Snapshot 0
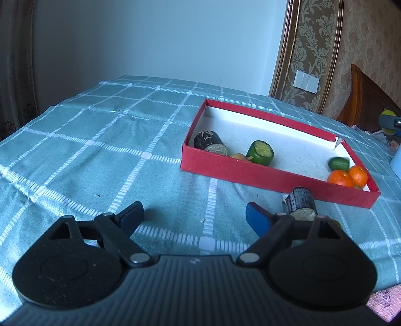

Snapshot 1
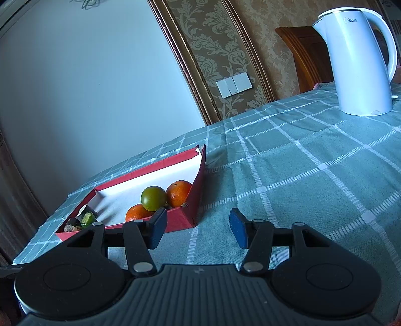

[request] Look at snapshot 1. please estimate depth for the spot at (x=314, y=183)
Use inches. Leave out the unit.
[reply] 7.5
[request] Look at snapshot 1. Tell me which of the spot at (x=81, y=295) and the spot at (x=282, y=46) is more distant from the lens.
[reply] spot at (x=282, y=46)
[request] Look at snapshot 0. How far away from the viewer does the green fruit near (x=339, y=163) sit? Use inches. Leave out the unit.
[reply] 9.6
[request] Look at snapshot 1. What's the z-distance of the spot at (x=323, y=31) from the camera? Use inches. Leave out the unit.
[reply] 9.7
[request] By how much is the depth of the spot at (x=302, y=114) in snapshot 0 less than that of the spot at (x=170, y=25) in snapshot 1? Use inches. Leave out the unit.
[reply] 6.4
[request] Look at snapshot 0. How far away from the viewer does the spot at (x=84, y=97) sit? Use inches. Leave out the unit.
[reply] 15.1
